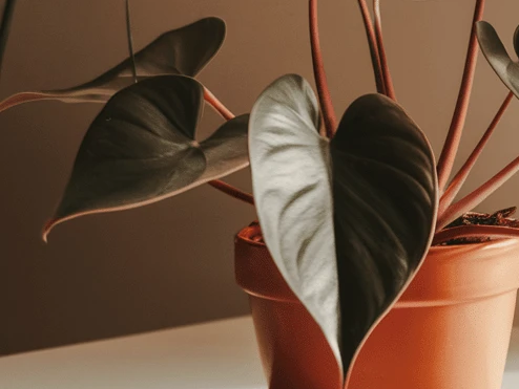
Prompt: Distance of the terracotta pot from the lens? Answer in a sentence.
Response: The estimated depth of the terracotta pot from the camera is 96.3 cm.

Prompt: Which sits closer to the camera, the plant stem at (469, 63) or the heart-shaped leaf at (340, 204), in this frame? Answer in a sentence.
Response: In the comparison between the plant stem at (469, 63) and the heart-shaped leaf at (340, 204), the closer to the camera is the heart-shaped leaf.

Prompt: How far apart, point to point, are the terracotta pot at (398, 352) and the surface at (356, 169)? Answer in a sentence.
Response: A straight line from the terracotta pot at (398, 352) to the surface at (356, 169) would be 13.0 cm long.

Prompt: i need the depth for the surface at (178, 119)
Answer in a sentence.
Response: Measured from the camera, the surface at (178, 119) is 95.9 cm away.

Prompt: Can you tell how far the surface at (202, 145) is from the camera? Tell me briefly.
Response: The surface at (202, 145) sits 94.9 cm from the camera.

